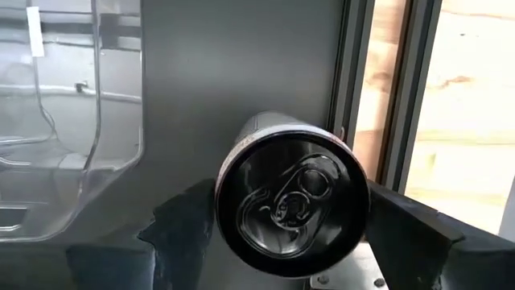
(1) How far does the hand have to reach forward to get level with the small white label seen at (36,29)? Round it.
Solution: About 6 in.
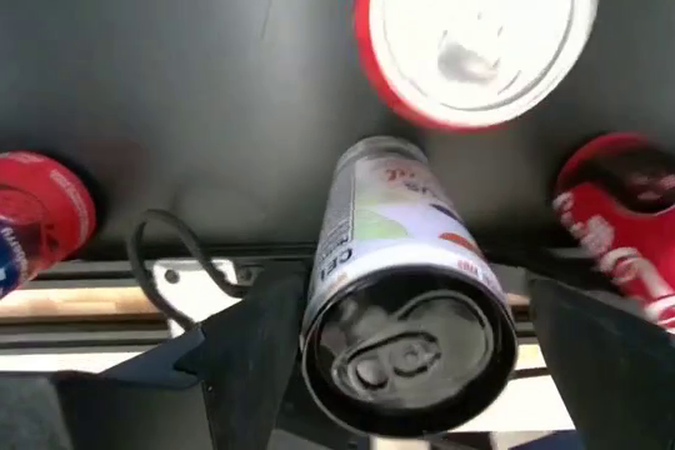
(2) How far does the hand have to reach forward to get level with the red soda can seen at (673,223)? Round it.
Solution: About 2 in.
